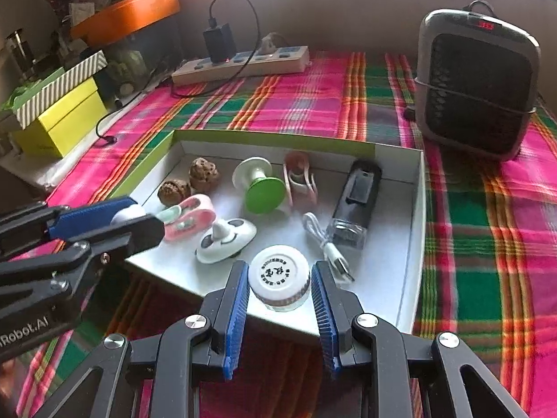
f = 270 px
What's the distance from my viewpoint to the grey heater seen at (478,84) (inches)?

6.5in

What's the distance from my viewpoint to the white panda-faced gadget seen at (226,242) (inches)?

6.8in

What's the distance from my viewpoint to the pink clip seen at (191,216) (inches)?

7.9in

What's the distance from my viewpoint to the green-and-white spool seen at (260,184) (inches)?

7.6in

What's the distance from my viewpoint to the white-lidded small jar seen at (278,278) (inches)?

4.4in

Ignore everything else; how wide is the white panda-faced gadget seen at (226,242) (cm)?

2.5cm

